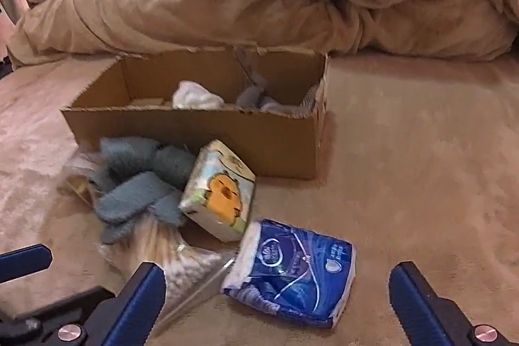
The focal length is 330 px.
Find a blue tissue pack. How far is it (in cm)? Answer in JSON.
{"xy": [295, 274], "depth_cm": 19.2}
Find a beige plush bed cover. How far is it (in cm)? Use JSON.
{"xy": [504, 175], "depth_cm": 26.1}
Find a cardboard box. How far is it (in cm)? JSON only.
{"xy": [134, 112], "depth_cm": 25.9}
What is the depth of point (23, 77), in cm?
61.6
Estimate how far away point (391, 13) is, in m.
0.443
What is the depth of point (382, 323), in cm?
18.3
